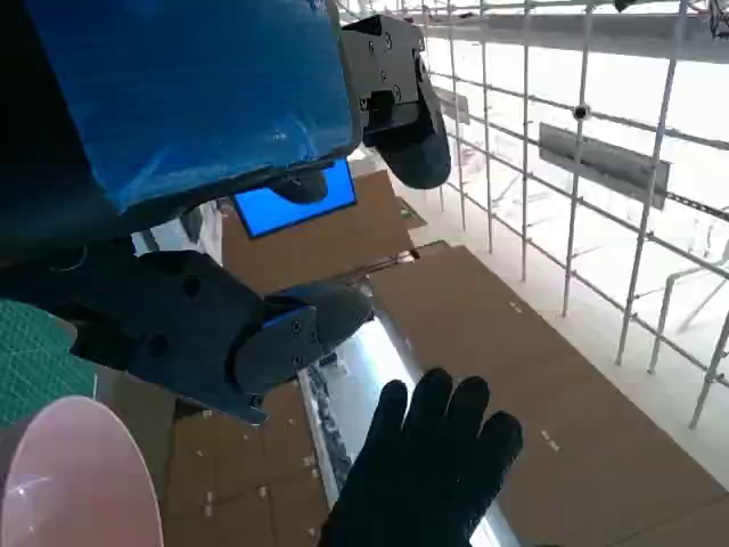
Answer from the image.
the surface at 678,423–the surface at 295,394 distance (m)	2.31
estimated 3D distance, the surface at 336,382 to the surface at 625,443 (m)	1.69
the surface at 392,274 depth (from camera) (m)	3.50
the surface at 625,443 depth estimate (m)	2.21
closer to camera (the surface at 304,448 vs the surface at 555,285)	surface at 304,448
